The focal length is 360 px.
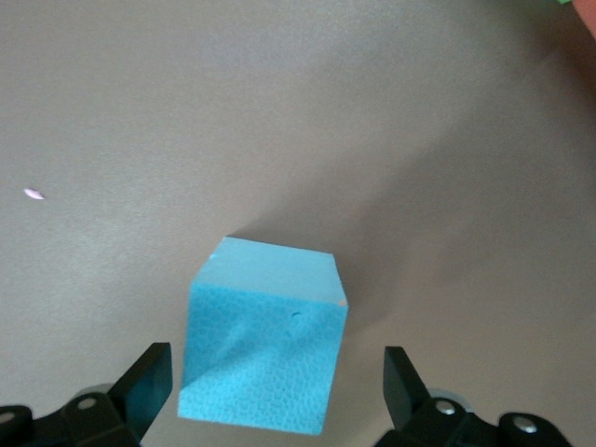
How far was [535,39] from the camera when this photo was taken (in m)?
0.167

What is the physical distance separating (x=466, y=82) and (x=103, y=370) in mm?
247

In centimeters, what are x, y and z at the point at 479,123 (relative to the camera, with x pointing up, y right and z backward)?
(5.1, 8.7, -17.6)

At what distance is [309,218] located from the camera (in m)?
0.186

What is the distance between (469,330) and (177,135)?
0.188m

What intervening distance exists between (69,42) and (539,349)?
11.51 inches

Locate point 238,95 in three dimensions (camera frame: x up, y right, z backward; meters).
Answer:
(0.063, -0.030, -0.171)

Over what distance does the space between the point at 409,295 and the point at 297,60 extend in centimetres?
13.3

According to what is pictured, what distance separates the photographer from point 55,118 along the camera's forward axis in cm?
17.2

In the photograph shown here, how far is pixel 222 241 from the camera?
0.180 metres

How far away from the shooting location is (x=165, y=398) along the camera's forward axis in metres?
0.144

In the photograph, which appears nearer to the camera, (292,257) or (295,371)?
(295,371)

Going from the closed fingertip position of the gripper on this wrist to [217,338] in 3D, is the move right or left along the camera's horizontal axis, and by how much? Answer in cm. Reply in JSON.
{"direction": "left", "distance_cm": 2.1}

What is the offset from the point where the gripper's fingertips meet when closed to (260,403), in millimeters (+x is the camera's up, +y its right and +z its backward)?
(-7, -6, 24)

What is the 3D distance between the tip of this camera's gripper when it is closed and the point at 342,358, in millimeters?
55

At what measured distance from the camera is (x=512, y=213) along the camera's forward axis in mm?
187

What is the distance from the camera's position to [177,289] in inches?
7.64

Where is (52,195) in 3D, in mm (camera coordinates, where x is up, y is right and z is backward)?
(16, -126, -181)

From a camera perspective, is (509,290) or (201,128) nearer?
(201,128)

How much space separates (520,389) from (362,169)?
0.163 meters

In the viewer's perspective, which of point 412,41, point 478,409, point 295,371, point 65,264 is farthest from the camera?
point 478,409

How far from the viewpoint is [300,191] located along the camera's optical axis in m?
0.182

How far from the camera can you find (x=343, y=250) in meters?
0.190

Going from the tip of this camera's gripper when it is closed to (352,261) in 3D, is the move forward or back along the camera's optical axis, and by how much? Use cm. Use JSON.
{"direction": "forward", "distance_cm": 2.7}

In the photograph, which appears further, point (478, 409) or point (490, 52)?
point (478, 409)

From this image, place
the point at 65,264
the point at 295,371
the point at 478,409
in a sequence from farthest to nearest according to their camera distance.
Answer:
the point at 478,409
the point at 65,264
the point at 295,371

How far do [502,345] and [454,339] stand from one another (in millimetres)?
28
